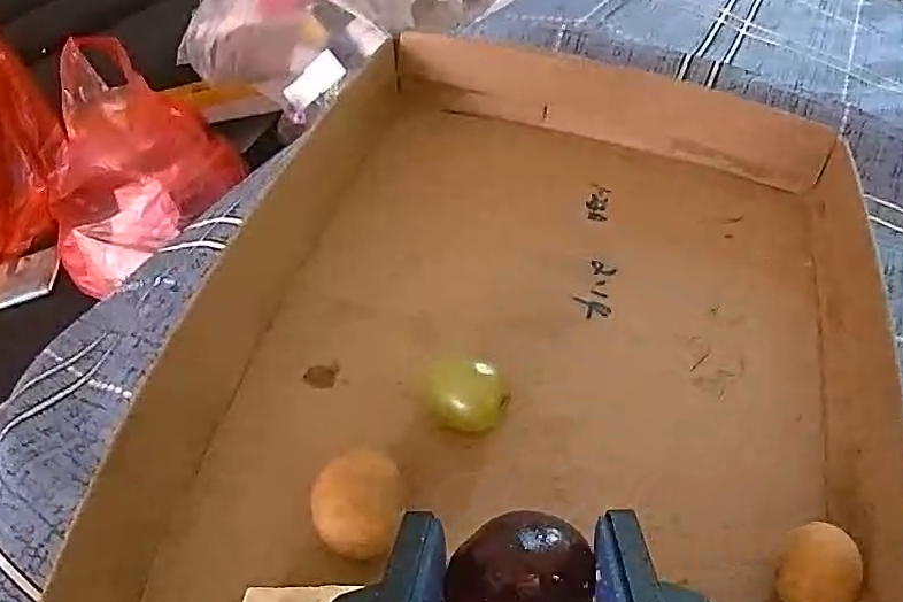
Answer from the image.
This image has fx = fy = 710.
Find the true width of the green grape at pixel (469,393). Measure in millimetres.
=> about 24 millimetres
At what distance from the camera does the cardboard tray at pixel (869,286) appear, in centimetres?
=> about 23 centimetres
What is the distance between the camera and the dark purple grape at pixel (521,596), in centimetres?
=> about 11 centimetres
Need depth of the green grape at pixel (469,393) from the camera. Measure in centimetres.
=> about 20 centimetres
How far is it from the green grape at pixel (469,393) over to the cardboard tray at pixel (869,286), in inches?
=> about 6 inches
